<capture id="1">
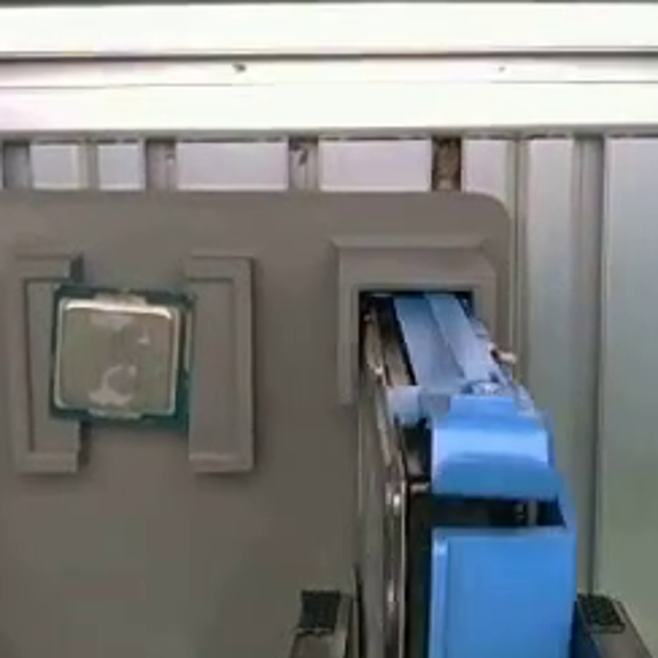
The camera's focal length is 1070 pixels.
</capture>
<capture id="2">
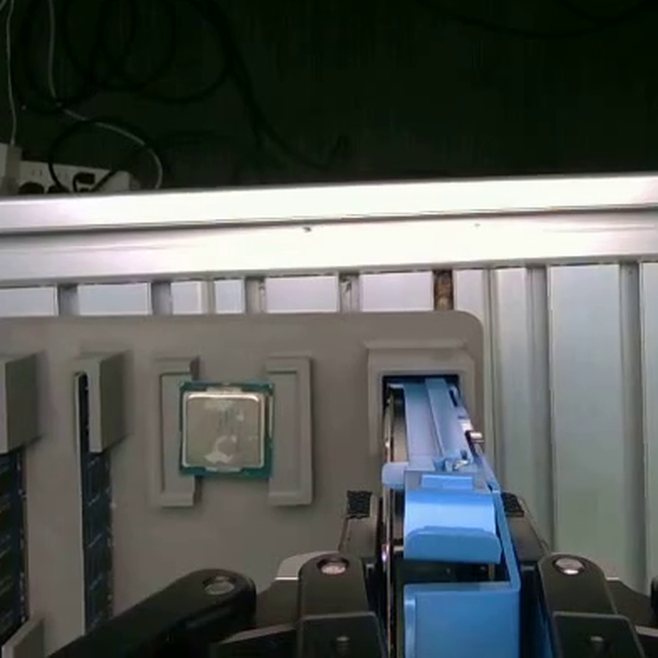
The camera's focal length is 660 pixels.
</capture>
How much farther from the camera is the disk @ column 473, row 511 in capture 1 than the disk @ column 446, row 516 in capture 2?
27 millimetres.
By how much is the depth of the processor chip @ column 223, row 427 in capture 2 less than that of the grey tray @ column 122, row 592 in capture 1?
47 millimetres.
